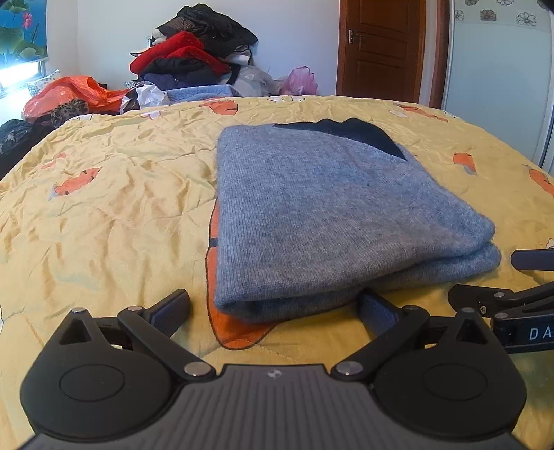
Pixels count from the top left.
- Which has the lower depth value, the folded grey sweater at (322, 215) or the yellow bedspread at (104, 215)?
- The folded grey sweater
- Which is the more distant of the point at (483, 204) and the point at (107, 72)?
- The point at (107, 72)
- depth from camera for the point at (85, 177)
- About 0.271 m
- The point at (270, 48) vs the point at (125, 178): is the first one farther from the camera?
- Yes
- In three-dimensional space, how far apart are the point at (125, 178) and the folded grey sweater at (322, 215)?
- About 0.230 m
